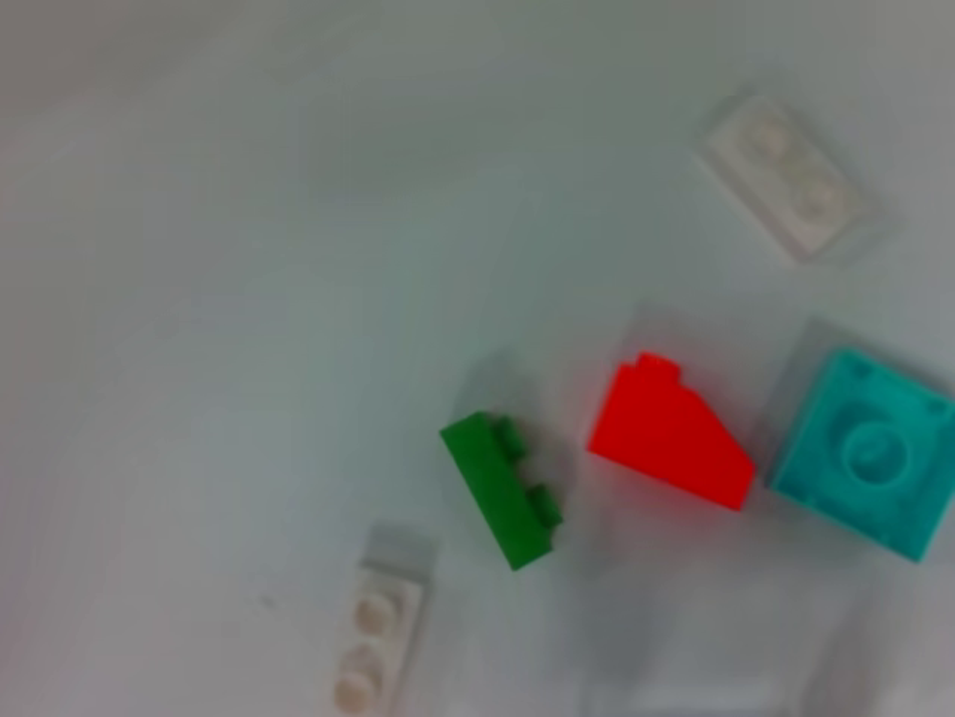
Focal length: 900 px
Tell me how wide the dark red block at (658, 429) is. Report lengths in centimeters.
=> 1.9 centimeters.
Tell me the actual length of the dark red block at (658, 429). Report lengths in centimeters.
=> 2.9 centimeters.
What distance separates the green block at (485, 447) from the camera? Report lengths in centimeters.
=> 18.5 centimeters.
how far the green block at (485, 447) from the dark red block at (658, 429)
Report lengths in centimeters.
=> 3.6 centimeters.
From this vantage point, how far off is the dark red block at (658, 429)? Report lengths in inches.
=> 7.3 inches.
